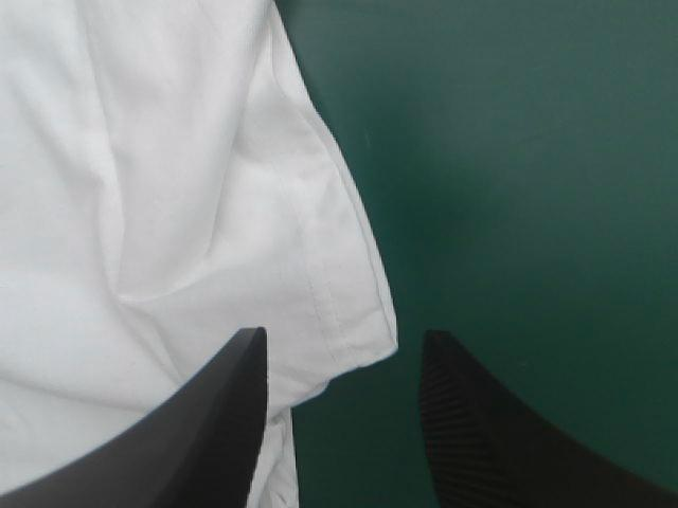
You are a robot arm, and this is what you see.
Operator: Estimate how far from the lens the sleeve hem near (350, 274) is. Answer in cm. No need to be exact. Don't use digits.
Robot: eighteen centimetres
Operator: Tell me the distance between point (288, 222) and the sleeve hem near (350, 274). Answer in cm. No need to be exact. Don't use digits.
Robot: three centimetres
Operator: 10 centimetres: is point (134, 38) farther than that from the camera? True or false?
Robot: true
